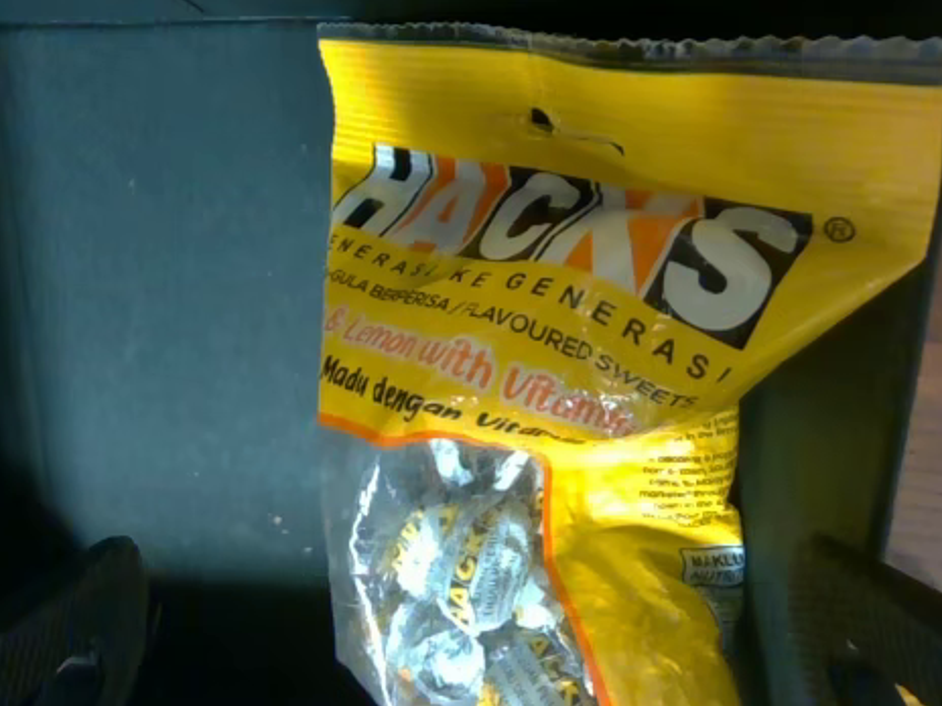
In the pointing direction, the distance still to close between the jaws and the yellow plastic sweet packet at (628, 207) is 3.2 centimetres.
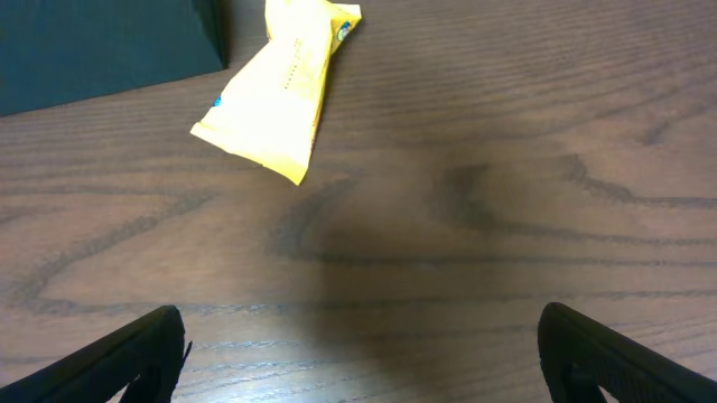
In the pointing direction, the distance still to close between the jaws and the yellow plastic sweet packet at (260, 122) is 13.1 centimetres.
